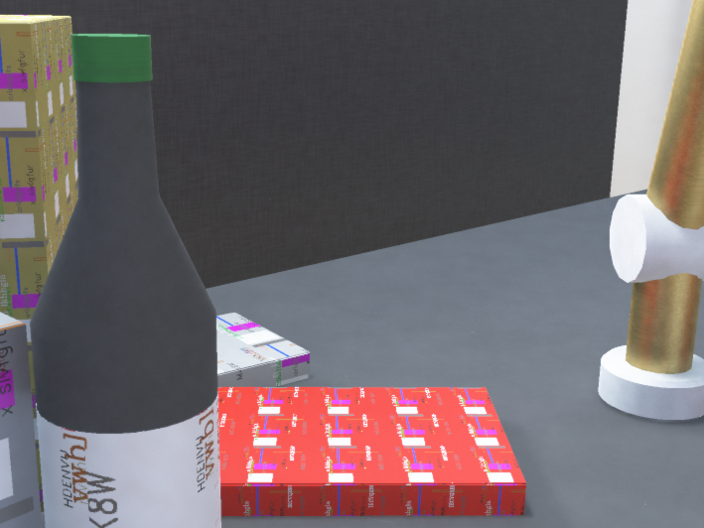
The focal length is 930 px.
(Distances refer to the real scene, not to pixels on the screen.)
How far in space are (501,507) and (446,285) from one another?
0.510 meters

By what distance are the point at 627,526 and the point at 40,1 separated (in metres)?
0.851

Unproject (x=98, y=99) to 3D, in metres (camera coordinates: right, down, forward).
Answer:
(-0.096, -0.063, 0.355)

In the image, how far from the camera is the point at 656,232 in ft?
2.299

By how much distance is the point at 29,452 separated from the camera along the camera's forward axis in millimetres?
405

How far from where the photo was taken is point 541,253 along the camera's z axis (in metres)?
1.238

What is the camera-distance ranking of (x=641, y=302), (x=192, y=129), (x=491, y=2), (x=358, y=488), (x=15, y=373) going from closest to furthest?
(x=15, y=373) < (x=358, y=488) < (x=641, y=302) < (x=192, y=129) < (x=491, y=2)

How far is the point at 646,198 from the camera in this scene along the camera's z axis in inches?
28.26

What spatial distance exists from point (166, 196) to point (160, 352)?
89.5 cm

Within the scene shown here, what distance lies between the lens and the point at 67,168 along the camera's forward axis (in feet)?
1.850

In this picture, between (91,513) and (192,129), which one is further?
(192,129)

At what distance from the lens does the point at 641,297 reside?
0.738m

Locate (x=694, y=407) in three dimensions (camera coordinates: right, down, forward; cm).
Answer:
(27.0, 11.3, 73.2)

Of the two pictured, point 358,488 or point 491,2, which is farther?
point 491,2

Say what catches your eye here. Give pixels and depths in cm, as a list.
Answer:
- book [364,453]: 62.9 cm
- bottle [124,341]: 35.8 cm

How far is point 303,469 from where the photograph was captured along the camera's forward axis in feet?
1.984

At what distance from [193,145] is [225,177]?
71 millimetres

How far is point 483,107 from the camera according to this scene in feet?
5.393
